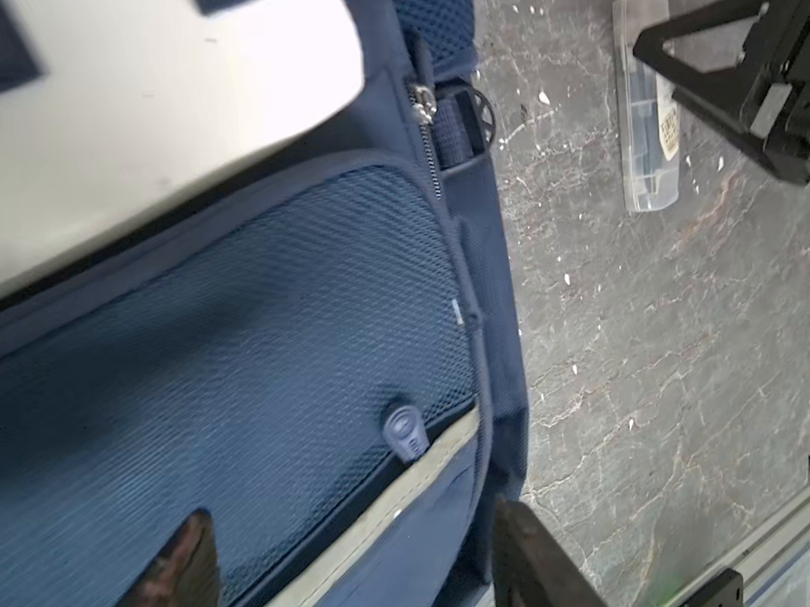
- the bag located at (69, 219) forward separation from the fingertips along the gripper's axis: 4 centimeters.
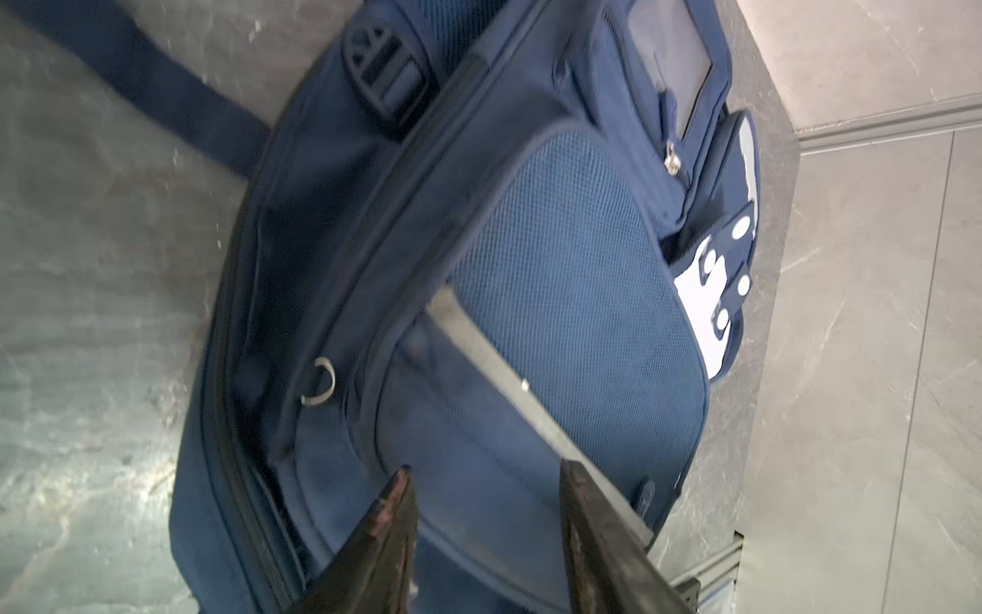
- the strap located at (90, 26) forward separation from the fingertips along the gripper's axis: 9 centimeters.
